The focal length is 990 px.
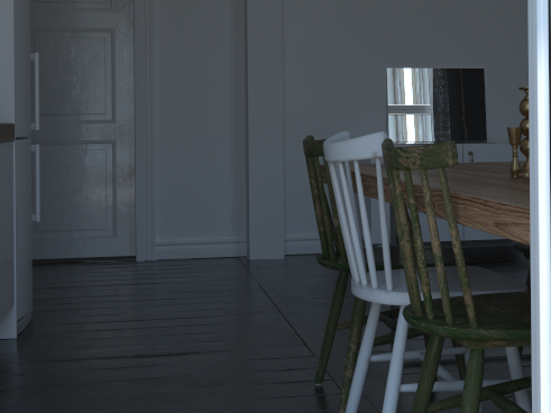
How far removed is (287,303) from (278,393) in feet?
5.14

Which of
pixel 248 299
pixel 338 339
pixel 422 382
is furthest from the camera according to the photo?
pixel 248 299

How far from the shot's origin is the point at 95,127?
6441mm

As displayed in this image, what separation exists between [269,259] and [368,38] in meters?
1.62

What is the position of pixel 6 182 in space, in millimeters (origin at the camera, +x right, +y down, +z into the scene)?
(-1031, -98, 3908)

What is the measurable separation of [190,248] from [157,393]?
3.24m

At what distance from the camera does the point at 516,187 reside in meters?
2.18

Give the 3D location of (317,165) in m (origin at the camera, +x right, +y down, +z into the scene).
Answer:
(0.13, -0.13, 3.02)

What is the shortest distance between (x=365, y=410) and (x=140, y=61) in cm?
385

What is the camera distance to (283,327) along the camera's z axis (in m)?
4.29

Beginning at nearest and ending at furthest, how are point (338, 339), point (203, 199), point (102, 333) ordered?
point (338, 339), point (102, 333), point (203, 199)

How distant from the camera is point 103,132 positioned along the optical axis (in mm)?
6452

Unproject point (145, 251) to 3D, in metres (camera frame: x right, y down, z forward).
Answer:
(-0.83, 0.28, 6.47)

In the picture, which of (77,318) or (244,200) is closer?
(77,318)

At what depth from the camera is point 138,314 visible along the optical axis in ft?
15.2

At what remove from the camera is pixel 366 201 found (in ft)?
20.4

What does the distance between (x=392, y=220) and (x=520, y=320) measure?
148 centimetres

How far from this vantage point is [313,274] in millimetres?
5745

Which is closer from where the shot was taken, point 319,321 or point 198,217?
point 319,321

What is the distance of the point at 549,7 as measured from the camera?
1.24 meters

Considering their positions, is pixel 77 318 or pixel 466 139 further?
pixel 466 139

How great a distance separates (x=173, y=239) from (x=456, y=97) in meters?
2.13

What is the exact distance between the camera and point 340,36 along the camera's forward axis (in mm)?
6555
